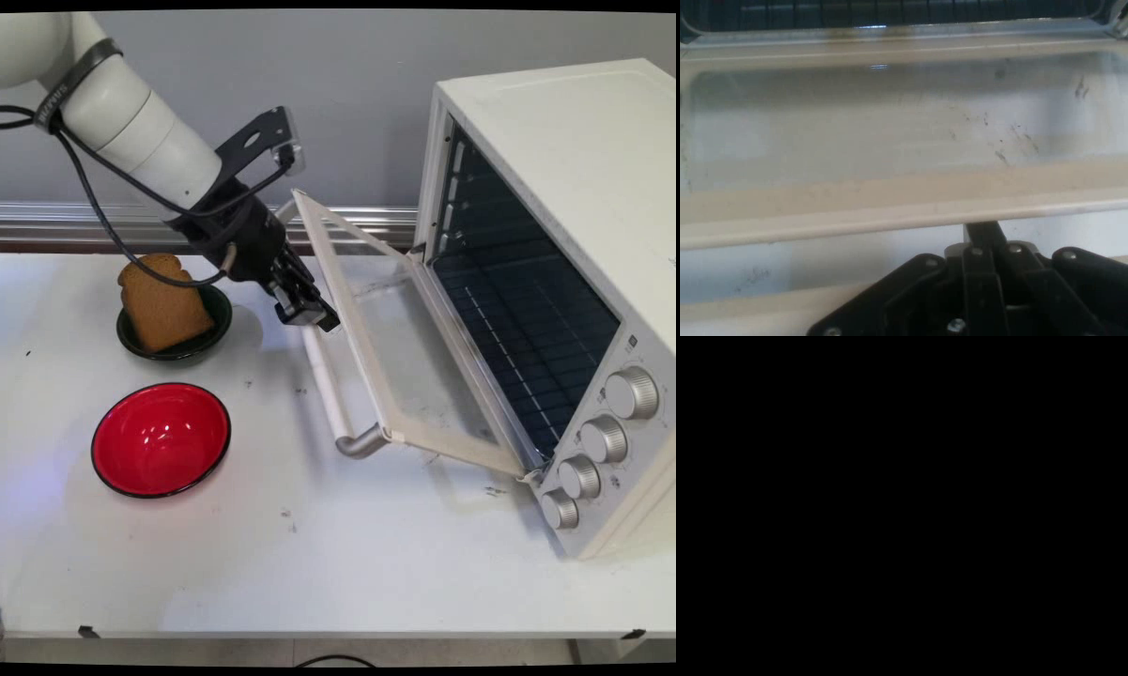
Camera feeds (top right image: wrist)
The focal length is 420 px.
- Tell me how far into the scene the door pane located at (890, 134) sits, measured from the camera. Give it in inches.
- ~15.2 in
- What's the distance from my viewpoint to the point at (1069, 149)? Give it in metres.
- ~0.387 m
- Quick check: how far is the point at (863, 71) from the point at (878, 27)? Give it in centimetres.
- ~4.7 cm
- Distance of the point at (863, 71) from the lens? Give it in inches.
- ~15.8 in
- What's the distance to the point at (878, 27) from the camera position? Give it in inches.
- ~14.5 in
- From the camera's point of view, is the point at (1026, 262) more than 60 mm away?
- Yes
